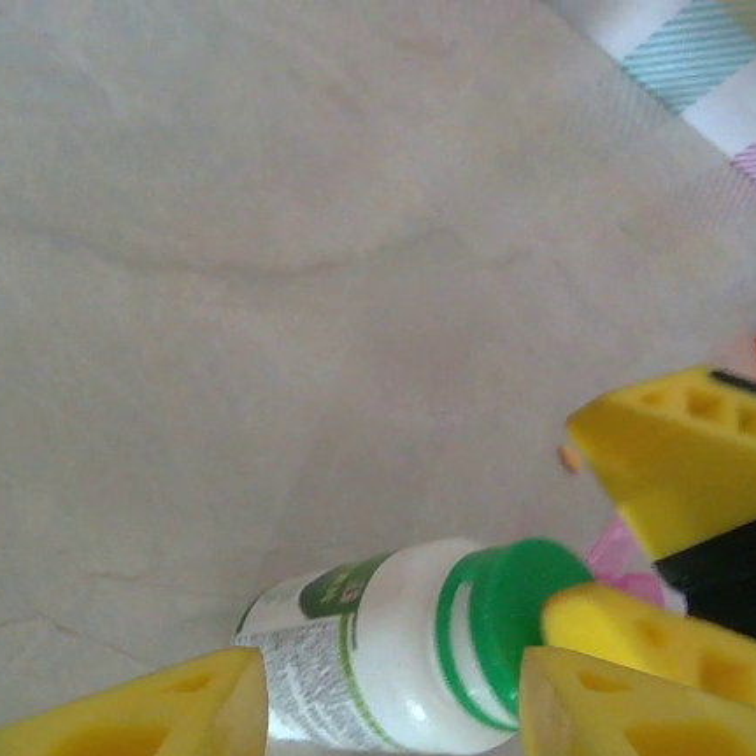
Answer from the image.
the pink tube horizontal offset from tool tip = Right: 11.4cm
L/R offset from the gripper to the white bottle = Left: 0.6cm
TCP approach distance the white bottle = 4.8cm
the pink tube approach-axis distance ahead of gripper = 20.7cm
